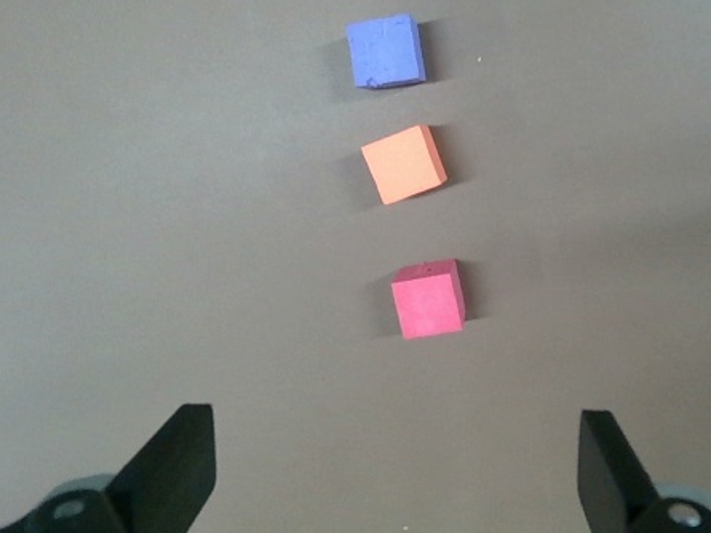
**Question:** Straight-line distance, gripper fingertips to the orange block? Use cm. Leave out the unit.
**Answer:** 43.0

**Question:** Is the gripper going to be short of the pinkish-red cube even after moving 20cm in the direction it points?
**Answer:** yes

